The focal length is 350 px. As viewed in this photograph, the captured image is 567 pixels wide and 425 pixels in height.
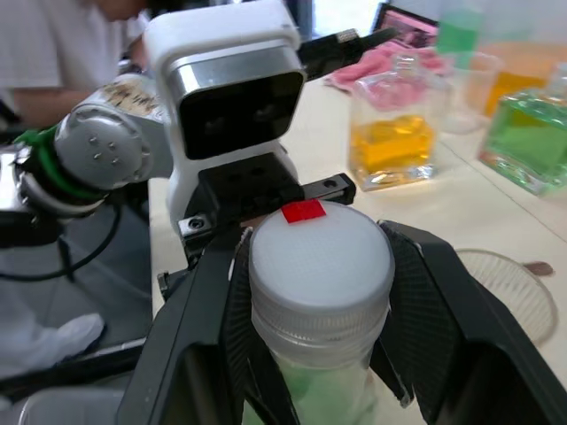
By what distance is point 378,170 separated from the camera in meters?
0.40

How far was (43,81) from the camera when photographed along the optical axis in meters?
0.78

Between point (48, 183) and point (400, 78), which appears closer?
point (48, 183)

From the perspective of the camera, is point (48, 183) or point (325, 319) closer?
point (325, 319)

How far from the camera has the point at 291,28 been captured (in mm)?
100

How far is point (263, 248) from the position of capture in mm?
87

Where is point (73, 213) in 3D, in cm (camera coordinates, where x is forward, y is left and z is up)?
(25.8, 15.6, -0.3)

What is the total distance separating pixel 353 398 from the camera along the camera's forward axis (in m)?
0.11

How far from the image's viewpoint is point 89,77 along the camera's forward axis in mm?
830

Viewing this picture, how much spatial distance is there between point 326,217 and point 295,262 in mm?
18

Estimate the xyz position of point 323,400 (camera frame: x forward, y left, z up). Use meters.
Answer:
(0.102, -0.012, -0.056)

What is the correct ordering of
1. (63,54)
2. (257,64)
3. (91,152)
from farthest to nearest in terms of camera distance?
(63,54)
(91,152)
(257,64)

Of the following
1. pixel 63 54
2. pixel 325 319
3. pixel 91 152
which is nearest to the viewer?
pixel 325 319

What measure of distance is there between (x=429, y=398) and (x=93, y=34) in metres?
1.00

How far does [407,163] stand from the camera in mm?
401

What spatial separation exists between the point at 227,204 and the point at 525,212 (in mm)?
381

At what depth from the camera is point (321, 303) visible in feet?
0.24

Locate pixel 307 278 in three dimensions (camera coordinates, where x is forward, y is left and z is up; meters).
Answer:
(0.079, -0.006, -0.015)

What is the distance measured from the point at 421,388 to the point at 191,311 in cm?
5.1

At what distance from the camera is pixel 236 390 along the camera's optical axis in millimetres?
68

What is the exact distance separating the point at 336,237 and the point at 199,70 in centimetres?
5.8

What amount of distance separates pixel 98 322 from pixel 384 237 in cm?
116.8

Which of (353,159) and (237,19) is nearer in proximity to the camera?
(237,19)
